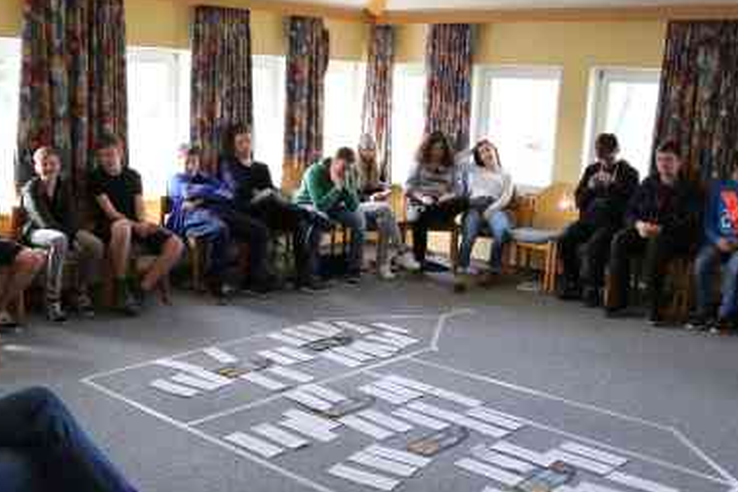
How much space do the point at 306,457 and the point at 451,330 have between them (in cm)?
249

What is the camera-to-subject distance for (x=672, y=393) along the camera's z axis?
201 inches

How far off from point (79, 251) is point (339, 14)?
12.6 ft

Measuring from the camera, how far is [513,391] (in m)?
4.96

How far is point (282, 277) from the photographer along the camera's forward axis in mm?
7418

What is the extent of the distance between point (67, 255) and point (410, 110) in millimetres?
4549

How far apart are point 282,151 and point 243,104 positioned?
773mm

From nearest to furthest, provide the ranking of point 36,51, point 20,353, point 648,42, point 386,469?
point 386,469 → point 20,353 → point 36,51 → point 648,42

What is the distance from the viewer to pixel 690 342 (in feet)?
20.6

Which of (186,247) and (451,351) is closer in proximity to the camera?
(451,351)

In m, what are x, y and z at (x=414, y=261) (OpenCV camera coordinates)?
(0.40, 0.15, 8.11)

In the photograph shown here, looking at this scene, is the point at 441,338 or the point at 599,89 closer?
the point at 441,338

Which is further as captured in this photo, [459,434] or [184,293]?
[184,293]

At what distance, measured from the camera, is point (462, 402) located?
468 centimetres

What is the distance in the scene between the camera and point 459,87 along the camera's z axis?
8.80 m

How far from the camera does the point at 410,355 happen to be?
549 cm

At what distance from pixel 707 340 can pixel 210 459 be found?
4.00 m

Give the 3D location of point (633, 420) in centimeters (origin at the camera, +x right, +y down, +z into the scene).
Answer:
(135, 89, 461)

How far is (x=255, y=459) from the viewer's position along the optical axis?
380 centimetres

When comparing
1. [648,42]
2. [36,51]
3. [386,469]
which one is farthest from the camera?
[648,42]

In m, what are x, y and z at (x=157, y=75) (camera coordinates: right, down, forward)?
(-1.80, -1.44, 7.54)

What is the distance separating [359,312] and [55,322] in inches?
84.3

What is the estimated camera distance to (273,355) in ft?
17.4
